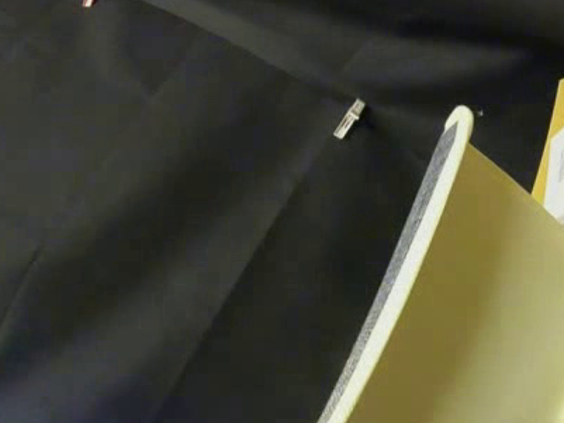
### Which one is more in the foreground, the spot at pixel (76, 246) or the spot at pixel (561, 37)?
spot at pixel (561, 37)

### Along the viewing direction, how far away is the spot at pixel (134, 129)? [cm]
94.8

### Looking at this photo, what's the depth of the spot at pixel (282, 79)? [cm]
104.0

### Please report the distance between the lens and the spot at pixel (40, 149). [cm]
89.9

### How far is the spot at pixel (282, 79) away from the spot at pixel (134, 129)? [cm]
35.7

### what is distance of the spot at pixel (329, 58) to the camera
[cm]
100.1

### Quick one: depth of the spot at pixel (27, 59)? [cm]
93.7

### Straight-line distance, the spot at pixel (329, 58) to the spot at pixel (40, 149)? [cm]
67.1

